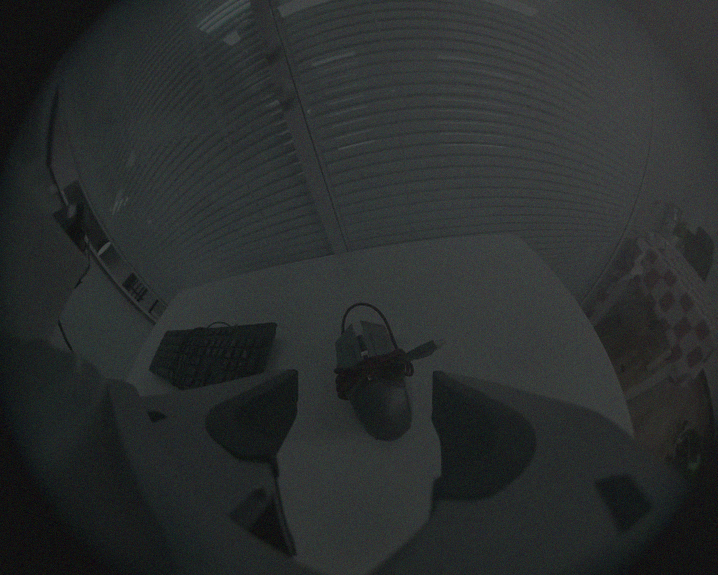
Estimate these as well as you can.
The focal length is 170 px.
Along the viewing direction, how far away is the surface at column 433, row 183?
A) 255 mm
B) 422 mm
B
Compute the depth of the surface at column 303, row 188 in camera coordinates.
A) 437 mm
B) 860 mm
A
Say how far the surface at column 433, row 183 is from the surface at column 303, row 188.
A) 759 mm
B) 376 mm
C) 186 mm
B
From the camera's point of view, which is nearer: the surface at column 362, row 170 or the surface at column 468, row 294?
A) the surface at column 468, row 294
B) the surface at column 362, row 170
A
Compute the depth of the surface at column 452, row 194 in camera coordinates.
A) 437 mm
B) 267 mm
A
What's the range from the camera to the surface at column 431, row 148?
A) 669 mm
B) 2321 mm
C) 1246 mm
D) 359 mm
D
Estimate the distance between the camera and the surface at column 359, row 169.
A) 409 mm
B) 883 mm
A
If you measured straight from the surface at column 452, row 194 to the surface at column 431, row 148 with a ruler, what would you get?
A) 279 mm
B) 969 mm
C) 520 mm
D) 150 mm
D
